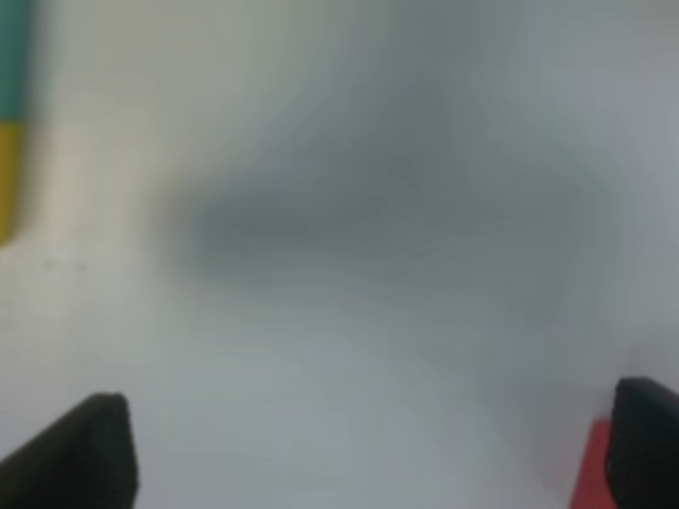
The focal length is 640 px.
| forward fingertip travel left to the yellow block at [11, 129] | 9.6 centimetres |
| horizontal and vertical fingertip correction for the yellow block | left: 9.7 centimetres, up: 3.4 centimetres |
